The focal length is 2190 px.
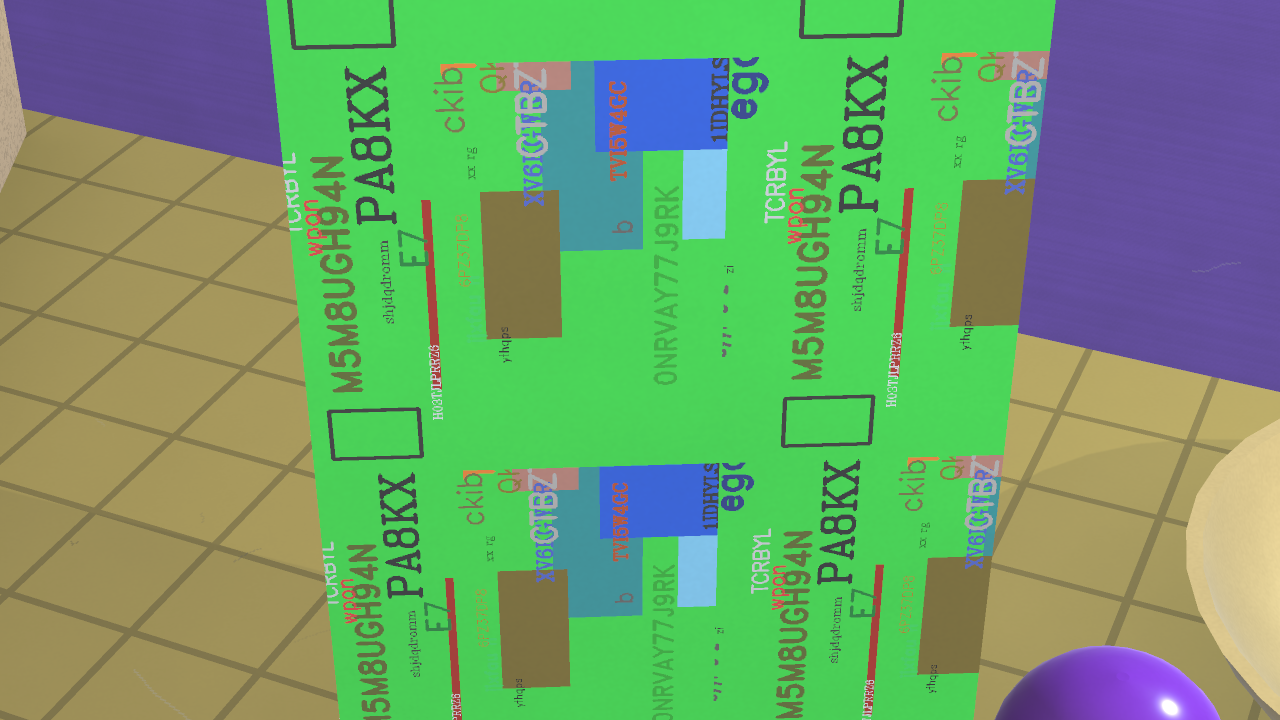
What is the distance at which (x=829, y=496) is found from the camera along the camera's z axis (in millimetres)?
295

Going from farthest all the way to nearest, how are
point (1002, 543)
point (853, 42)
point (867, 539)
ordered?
point (1002, 543) > point (867, 539) > point (853, 42)

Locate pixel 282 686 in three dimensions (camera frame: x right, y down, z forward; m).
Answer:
(-0.066, 0.060, 0.405)

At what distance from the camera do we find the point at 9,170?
569mm

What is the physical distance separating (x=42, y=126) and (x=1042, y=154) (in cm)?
41.3

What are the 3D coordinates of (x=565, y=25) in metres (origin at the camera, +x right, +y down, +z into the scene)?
(-0.009, -0.039, 0.255)

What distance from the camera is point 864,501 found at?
0.971 feet

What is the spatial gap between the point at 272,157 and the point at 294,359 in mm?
538

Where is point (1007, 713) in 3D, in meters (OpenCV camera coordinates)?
(0.060, 0.058, 0.355)

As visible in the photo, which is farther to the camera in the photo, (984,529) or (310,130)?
(984,529)

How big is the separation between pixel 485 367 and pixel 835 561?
0.058 meters

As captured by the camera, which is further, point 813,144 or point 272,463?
point 272,463

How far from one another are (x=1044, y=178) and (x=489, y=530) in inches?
23.52

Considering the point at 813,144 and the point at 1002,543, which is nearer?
the point at 813,144

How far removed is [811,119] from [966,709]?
0.330ft

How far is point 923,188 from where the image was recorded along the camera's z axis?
0.270m

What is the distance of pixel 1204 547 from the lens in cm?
39.4

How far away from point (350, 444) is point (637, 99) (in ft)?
0.204

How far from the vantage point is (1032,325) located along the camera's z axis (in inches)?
35.22

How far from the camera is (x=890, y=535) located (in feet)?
0.983

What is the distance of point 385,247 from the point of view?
0.270m

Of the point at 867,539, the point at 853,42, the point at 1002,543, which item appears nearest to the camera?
the point at 853,42

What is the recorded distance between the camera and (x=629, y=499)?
0.294 m
